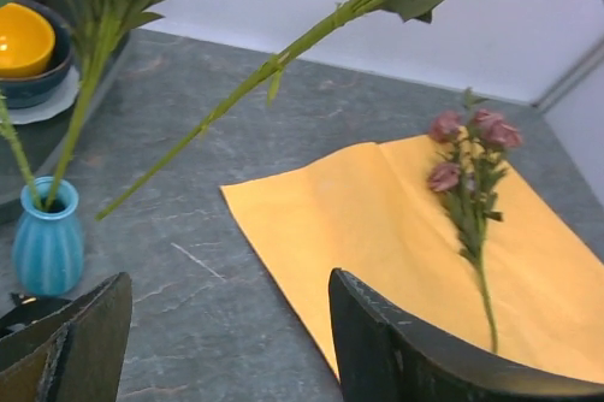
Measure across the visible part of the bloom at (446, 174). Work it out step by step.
Real size ≈ 4.9 cm
Opposite edges: (431, 190), (456, 165)
Size in pixels = √((456 - 431)² + (190 - 165)²) = 35 px
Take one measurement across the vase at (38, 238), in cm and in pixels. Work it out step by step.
Real size ≈ 5.1 cm
Opposite edges: (15, 238), (82, 238)
Size in pixels = 82 - 15 = 67 px
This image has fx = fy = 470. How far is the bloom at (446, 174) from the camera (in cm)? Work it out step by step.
Depth = focal length × real size / size in pixels = 470 × 4.9 / 35 = 65.8 cm
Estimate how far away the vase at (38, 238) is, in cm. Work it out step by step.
Depth = focal length × real size / size in pixels = 470 × 5.1 / 67 = 35.8 cm
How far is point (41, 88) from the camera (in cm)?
49.5
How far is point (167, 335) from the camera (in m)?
0.45
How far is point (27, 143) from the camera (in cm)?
51.5
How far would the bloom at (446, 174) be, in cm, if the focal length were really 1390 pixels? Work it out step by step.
Depth = focal length × real size / size in pixels = 1390 × 4.9 / 35 = 194.6 cm
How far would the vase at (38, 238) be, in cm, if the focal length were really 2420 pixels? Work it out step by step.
Depth = focal length × real size / size in pixels = 2420 × 5.1 / 67 = 184.2 cm
